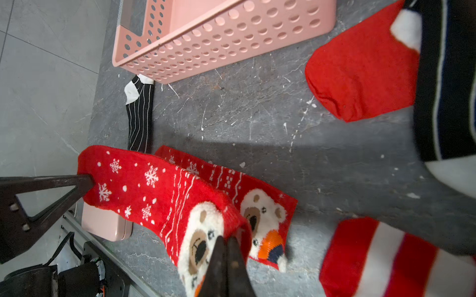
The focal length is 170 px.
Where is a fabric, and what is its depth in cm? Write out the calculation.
Pixel: (361, 71)
Edges: (351, 28), (377, 115)
Span in pixels = sqrt((377 - 351)^2 + (115 - 28)^2) = 91 px
Actual span ≈ 8.1 cm
Depth = focal length * actual span / span in pixels = 170 * 8.1 / 91 = 15.1 cm
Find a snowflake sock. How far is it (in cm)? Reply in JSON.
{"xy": [265, 205], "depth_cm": 16.7}
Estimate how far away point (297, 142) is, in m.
0.17
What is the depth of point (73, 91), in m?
0.53
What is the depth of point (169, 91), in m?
0.30
